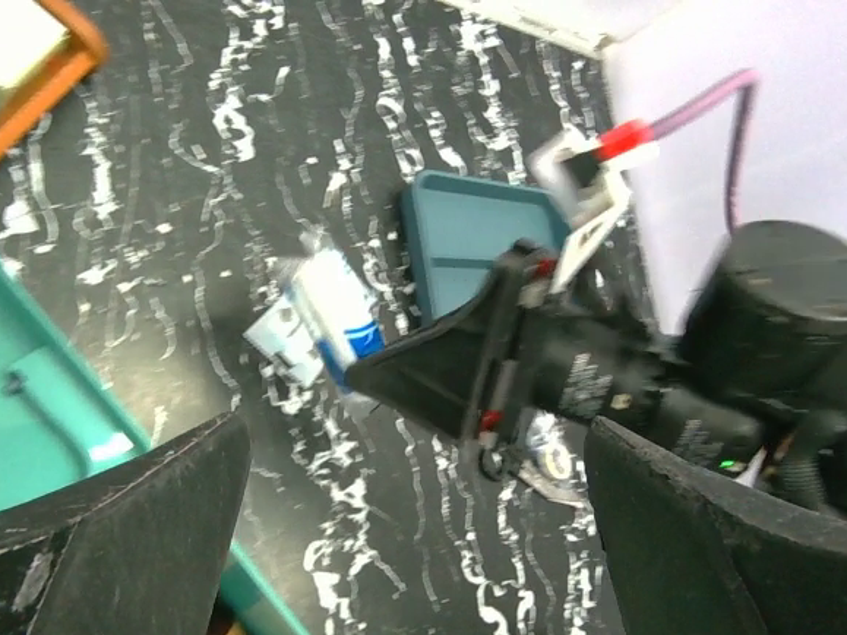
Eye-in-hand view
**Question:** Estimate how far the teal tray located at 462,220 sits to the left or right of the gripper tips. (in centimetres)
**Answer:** 3.9 cm right.

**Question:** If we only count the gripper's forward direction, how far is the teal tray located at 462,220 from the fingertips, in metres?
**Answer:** 0.374 m.

